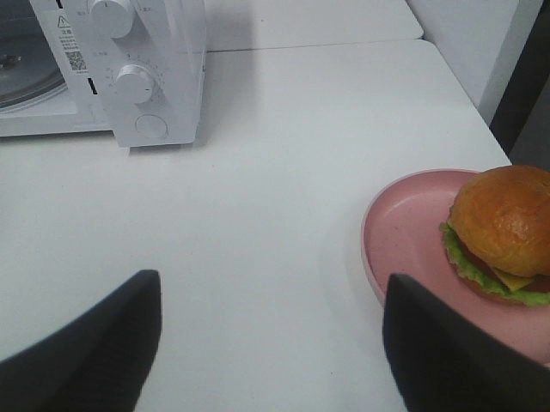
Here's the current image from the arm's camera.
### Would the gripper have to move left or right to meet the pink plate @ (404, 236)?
It's right for the pink plate @ (404, 236).

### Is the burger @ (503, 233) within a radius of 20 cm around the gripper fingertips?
no

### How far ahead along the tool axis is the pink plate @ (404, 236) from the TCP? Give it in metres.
That'd be 0.274 m.

